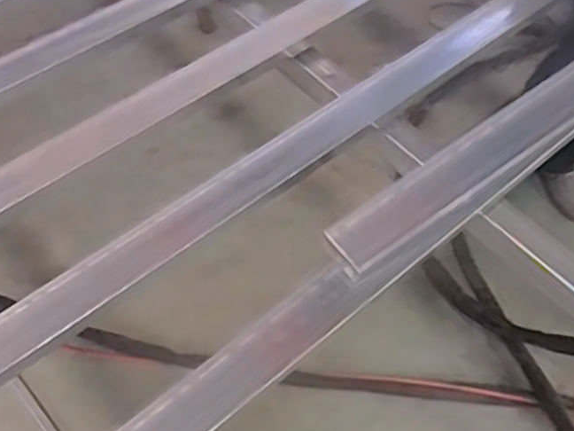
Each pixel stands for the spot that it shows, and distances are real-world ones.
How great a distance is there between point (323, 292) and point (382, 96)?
0.903 feet

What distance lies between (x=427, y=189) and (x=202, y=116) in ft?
4.03

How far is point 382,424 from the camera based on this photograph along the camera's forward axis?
4.800 ft

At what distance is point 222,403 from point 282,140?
301 millimetres

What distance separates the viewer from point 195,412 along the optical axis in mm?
558

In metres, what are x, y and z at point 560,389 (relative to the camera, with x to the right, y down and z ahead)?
(0.567, 0.369, 1.554)

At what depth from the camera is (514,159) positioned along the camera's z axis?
0.69 metres

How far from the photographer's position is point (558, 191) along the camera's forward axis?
1.79 meters

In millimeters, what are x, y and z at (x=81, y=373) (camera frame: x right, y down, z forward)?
(-436, 334, 1338)

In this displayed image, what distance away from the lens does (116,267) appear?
0.61 m

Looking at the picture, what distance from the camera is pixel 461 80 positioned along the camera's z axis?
6.268 ft

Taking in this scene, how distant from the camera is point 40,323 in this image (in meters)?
0.57

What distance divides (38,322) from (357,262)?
29.9cm

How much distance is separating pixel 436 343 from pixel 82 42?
110.5 centimetres

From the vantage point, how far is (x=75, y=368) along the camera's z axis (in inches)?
52.43

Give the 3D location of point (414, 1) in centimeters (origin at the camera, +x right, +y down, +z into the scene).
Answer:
(38.9, -67.7, 213.4)

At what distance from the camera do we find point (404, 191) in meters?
0.66
